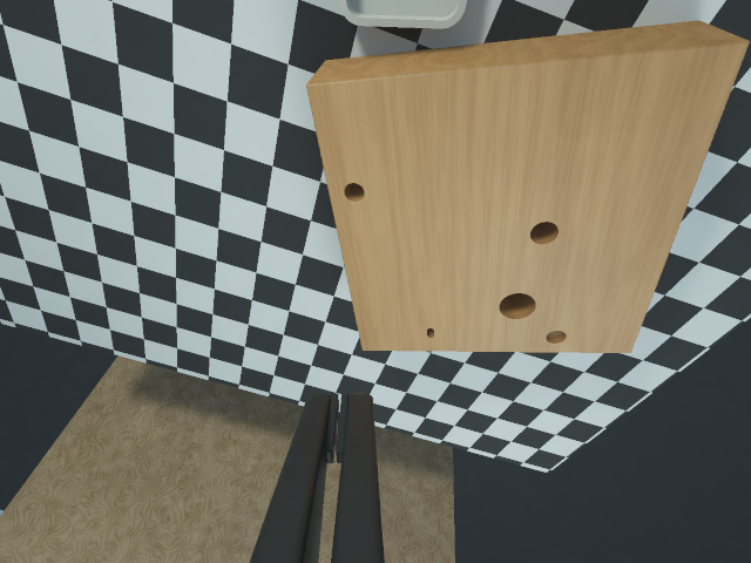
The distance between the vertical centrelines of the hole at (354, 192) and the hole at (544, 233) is 9.4 cm.
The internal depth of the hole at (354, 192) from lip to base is 1.3 cm.
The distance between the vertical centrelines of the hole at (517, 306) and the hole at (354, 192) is 11.1 cm.
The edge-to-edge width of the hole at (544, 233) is 1.3 cm.
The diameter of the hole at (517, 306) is 2.0 cm.
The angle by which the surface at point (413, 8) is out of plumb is 90 degrees.
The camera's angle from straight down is 41 degrees.
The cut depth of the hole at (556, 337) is 0.4 cm.
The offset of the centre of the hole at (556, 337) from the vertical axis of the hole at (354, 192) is 14.6 cm.
